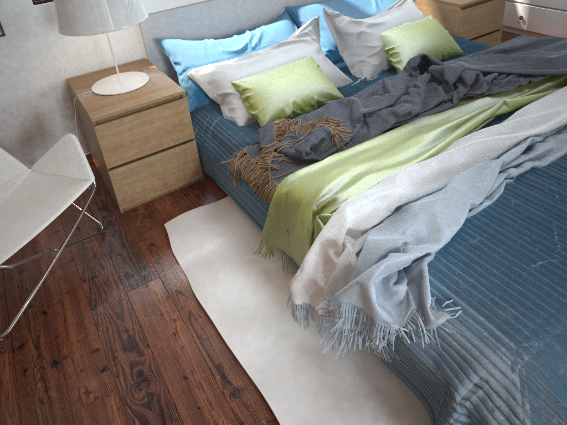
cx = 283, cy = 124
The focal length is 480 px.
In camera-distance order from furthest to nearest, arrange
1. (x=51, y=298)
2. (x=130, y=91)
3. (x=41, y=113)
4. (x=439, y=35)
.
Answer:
(x=439, y=35) > (x=41, y=113) > (x=130, y=91) > (x=51, y=298)

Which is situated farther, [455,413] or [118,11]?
[118,11]

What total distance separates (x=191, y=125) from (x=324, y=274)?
3.63ft

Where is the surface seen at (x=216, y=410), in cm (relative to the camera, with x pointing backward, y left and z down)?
(-141, 19, 83)

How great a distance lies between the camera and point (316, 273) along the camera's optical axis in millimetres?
1469

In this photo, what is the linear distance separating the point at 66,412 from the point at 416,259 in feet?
3.75

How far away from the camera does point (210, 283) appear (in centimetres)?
182

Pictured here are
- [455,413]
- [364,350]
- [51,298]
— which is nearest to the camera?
[455,413]

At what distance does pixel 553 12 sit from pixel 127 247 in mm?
3372

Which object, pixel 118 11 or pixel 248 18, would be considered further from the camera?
pixel 248 18

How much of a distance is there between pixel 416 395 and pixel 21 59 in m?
2.25

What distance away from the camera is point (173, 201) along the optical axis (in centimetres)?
235

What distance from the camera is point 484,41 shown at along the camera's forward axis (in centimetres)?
327

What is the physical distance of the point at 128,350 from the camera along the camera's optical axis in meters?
1.62

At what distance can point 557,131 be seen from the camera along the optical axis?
78.9 inches

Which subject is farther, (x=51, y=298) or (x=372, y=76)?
(x=372, y=76)

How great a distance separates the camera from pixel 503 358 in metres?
1.15

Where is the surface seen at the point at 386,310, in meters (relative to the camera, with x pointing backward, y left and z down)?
(-1.30, -0.28, 0.50)

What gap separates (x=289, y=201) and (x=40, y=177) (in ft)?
3.67

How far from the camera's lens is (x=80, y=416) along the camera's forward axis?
56.4 inches

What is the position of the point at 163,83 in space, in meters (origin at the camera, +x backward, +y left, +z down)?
(-2.34, 0.58, -0.20)

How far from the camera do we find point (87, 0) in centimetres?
202

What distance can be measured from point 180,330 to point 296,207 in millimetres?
582
